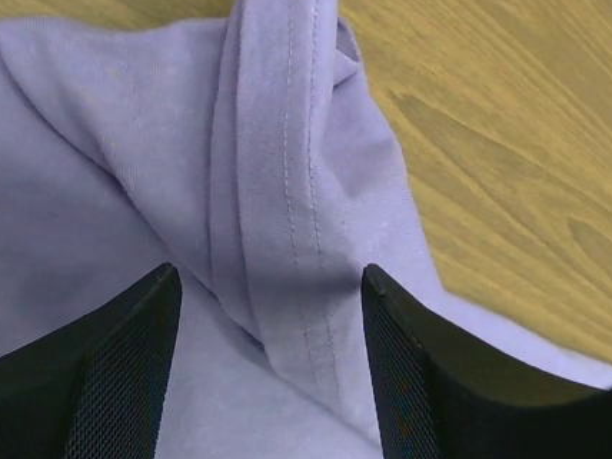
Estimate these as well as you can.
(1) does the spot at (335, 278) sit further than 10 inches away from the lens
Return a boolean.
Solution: False
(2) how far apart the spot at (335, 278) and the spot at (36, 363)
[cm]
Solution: Approximately 8.8 centimeters
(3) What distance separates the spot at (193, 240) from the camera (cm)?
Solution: Approximately 15.2 centimeters
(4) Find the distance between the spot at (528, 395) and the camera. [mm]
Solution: Approximately 67 millimeters
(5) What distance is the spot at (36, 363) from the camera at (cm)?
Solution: Approximately 8.2 centimeters
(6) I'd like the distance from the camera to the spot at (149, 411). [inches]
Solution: Approximately 4.6 inches
